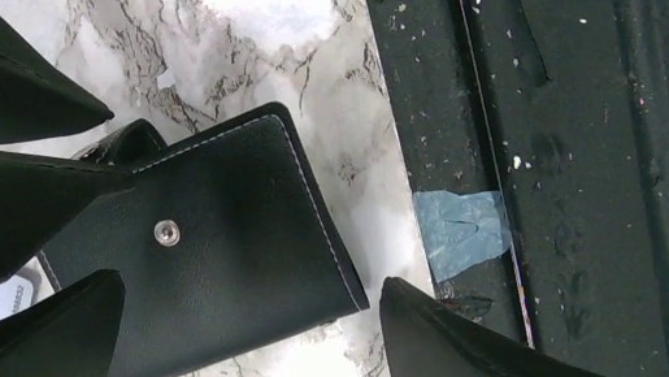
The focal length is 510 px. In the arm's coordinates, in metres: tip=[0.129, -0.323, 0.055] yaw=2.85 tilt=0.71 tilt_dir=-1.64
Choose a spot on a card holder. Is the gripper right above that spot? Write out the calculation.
Card holder: pixel (222, 243)
Going straight down, the gripper lands at: (259, 273)
Gap right in the image ≈ -0.011 m
Gap up in the image ≈ 0.010 m
Image right, in the arm's axes = (cos(yaw), sin(yaw)) = (cos(2.85), sin(2.85)) = (-0.958, 0.287)
Image up, in the arm's axes = (-sin(yaw), cos(yaw)) = (-0.287, -0.958)
Move = gap right × image right + gap up × image up = -0.011 × (-0.958, 0.287) + 0.010 × (-0.287, -0.958) = (0.008, -0.013) m
Target = tip + move = (0.129, -0.323) + (0.008, -0.013) = (0.137, -0.336) m
Length of the move = √(0.008² + (-0.013)²) = 0.015 m
Lined up (within 0.02 m)? 0.015 < 0.02, so yes
